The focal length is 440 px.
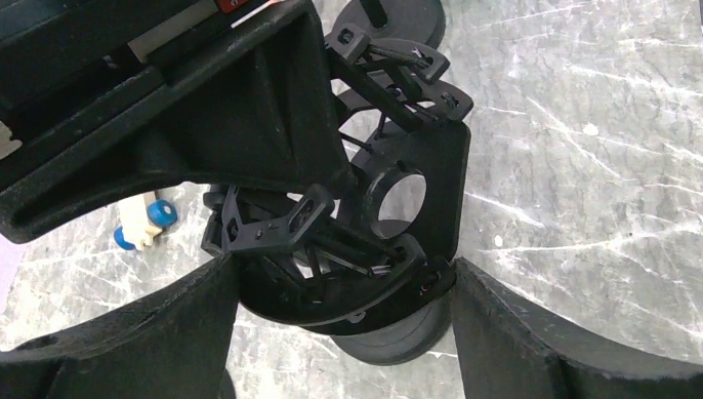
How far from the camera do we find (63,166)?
3.83 inches

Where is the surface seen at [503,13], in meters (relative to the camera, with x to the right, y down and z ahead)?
(0.135, -0.164, 0.391)

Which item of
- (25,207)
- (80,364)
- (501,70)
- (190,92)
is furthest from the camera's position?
(501,70)

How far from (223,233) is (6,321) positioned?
538 mm

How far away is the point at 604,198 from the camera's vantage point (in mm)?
300

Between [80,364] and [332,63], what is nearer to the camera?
[80,364]

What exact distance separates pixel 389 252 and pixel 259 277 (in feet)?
0.143

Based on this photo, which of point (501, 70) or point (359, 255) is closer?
point (359, 255)

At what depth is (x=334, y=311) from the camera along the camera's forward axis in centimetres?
13.9

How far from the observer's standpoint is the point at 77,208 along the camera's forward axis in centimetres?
10.6

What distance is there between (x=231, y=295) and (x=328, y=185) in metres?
0.059

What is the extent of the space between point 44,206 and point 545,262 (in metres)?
0.289

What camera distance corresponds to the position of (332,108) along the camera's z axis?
0.526 ft

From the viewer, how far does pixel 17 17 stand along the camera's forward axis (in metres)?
0.098

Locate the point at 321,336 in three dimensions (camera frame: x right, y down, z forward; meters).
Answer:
(-0.024, 0.110, 0.351)

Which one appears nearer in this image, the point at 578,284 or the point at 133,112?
the point at 133,112

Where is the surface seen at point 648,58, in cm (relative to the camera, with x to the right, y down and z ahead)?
(22.0, -10.4, 32.2)

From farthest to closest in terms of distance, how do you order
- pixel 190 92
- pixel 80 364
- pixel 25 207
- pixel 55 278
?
pixel 55 278 → pixel 190 92 → pixel 25 207 → pixel 80 364

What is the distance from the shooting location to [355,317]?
0.145 m

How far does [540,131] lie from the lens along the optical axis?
33.7 centimetres

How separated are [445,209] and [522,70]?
26.0cm

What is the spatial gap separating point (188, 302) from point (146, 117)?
1.77 inches

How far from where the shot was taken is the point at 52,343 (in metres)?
0.078
